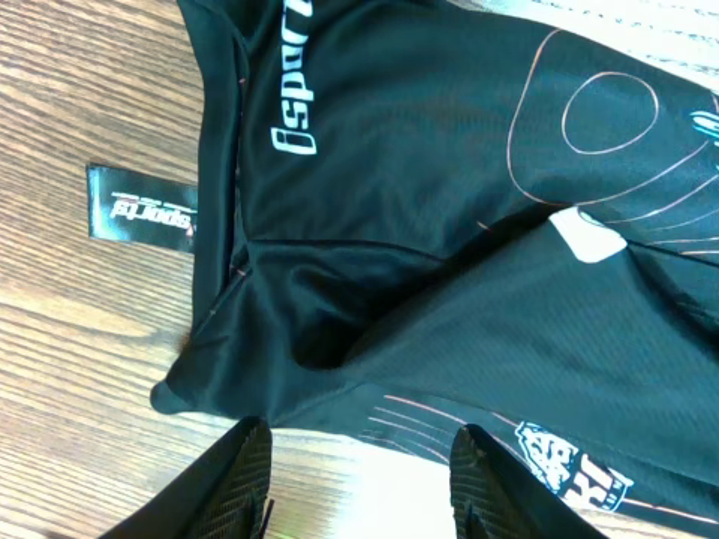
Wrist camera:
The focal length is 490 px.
Pick the small black label as your reference: is the fabric at (414,313) to the left or to the right in the frame?
Right.

Assuming the small black label stays put, should the fabric at (414,313) be carried down or up in the picture to reach it?
Up.

